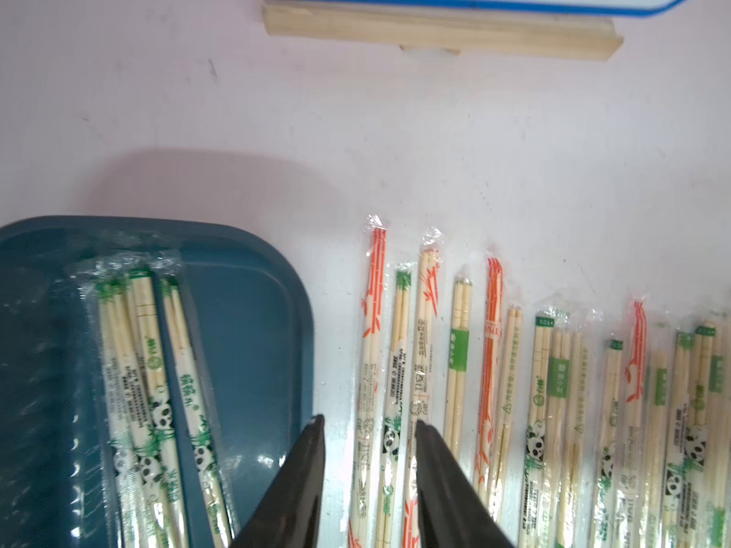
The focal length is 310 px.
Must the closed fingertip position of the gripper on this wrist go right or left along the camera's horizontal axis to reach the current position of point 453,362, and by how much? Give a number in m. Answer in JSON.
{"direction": "right", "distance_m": 0.062}

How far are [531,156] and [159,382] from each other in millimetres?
297

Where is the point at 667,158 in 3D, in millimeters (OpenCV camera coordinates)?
(238, -86, 239)

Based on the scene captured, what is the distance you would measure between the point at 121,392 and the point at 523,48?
32.4 centimetres

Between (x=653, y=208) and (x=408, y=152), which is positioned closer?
(x=408, y=152)

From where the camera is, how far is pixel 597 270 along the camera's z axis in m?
0.23

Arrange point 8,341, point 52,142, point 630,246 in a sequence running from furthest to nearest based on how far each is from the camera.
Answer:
point 630,246, point 52,142, point 8,341

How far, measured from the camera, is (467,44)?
0.605ft

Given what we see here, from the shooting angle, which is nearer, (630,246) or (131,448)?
(131,448)

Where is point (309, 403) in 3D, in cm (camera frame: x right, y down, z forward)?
(-3.8, 8.2, 20.9)

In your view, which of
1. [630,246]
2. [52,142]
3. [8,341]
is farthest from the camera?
[630,246]

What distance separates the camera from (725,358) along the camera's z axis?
0.24 m

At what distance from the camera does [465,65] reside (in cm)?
22.1

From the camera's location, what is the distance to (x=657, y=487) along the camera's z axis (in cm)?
23.5

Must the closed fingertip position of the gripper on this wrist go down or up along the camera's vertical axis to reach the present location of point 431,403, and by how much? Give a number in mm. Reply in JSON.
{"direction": "down", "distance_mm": 35}

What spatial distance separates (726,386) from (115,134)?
0.48 meters

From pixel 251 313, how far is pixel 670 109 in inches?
13.81

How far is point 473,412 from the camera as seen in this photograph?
21.8 cm

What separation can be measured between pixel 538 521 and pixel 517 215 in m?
0.21

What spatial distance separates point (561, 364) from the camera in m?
0.23

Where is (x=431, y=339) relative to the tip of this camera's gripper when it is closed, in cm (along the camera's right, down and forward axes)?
(4.6, -0.6, 12.0)

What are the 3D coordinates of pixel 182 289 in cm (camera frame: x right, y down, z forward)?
(-11.9, 0.9, 20.0)

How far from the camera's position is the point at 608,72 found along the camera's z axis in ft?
0.77

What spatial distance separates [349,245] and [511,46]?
15.4 cm

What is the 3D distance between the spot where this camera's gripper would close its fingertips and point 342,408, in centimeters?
12.2

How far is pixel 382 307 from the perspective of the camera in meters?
0.21
